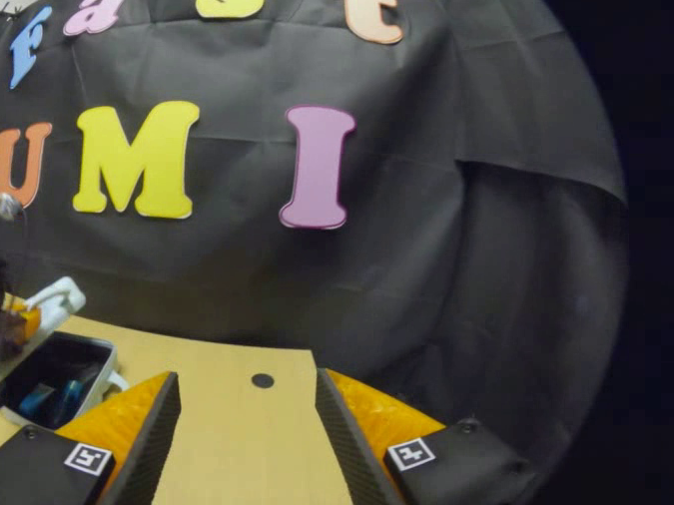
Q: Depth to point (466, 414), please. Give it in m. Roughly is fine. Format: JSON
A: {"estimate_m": 0.75}
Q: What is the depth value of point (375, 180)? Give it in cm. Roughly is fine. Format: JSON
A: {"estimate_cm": 76}
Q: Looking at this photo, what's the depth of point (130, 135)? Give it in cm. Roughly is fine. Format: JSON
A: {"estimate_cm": 60}
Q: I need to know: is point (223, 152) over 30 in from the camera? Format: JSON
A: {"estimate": false}
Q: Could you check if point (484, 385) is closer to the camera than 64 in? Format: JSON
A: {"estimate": true}
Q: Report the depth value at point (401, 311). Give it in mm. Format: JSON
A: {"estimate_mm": 870}
